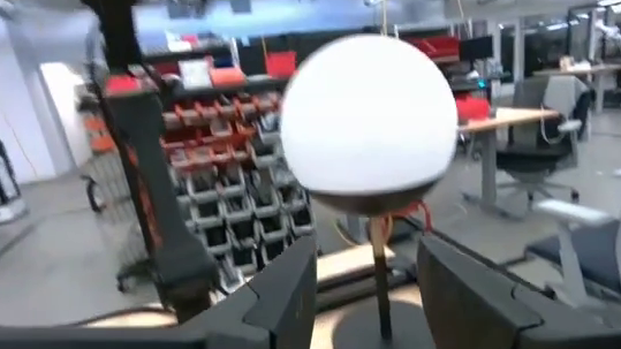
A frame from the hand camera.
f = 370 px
(1) Need to know if the spot at pixel (309, 320) is further from the camera than the white globe at (369, 116).
a) Yes
b) No
Solution: b) No
(2) Give me the depth of the spot at pixel (39, 279).
a) 2.80 metres
b) 4.66 metres
Solution: a) 2.80 metres
(3) Quick one: depth of the spot at pixel (612, 42)?
a) 5.02 metres
b) 3.36 metres
c) 2.24 metres
d) 7.51 metres
Solution: a) 5.02 metres
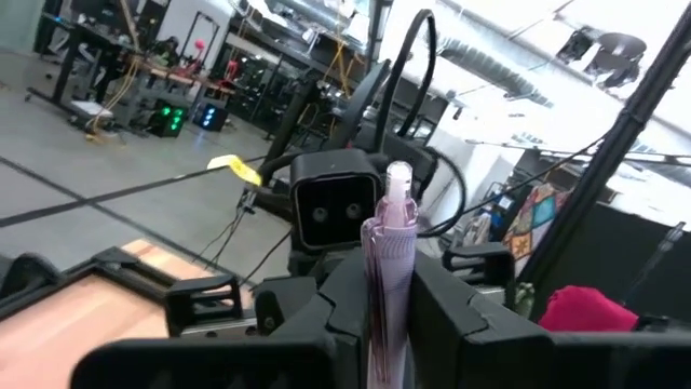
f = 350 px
(4) Need to know if the pale lilac pen at (391, 259) is further from the camera than the spot at pixel (546, 161).
a) Yes
b) No
Solution: b) No
(5) Give me the depth of the spot at pixel (185, 196).
a) 3.36 metres
b) 5.53 metres
Solution: a) 3.36 metres
(6) Quick one: depth of the spot at pixel (220, 137)?
a) 10.11 metres
b) 5.78 metres
c) 17.67 metres
d) 3.31 metres
Solution: b) 5.78 metres
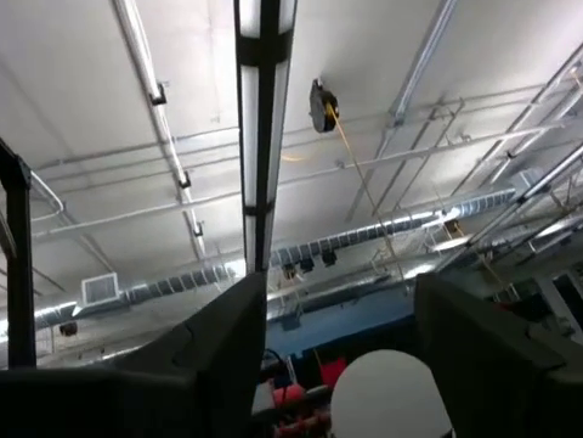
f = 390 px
(7) Need to know if the spot at pixel (140, 205) is further from the camera than the ceiling at (366, 259).
a) Yes
b) No
Solution: b) No
(8) Give me the depth of the spot at pixel (532, 155).
a) 9.39 metres
b) 5.13 metres
Solution: b) 5.13 metres
(9) Quick one: depth of the spot at pixel (504, 28)?
a) 0.99 metres
b) 3.12 metres
c) 1.75 metres
Solution: b) 3.12 metres
